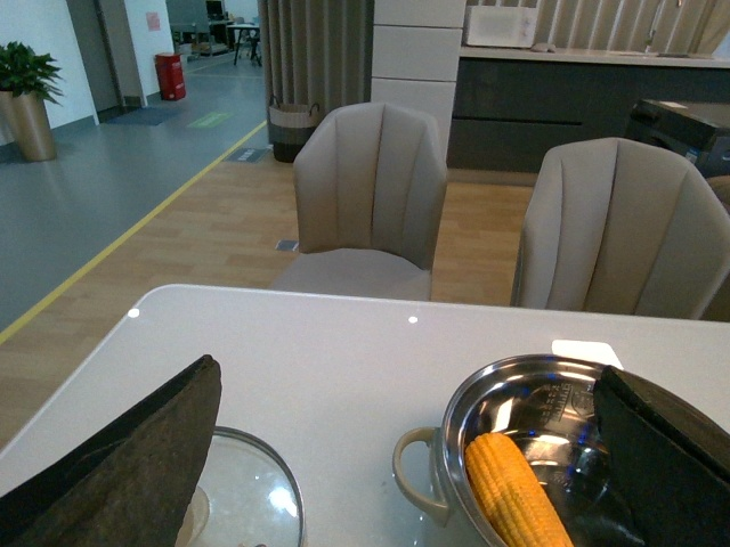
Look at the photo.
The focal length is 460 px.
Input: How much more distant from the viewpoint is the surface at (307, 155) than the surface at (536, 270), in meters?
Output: 0.277
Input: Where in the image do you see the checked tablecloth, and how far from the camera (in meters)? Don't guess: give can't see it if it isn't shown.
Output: can't see it
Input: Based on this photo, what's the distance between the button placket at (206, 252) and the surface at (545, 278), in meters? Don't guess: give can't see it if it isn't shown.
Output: can't see it
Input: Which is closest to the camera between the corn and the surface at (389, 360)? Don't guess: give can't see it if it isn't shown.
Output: corn
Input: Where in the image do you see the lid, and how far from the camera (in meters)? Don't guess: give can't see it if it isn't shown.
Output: (245, 489), 0.452 metres
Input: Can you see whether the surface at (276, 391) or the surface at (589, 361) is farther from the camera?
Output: surface at (276, 391)
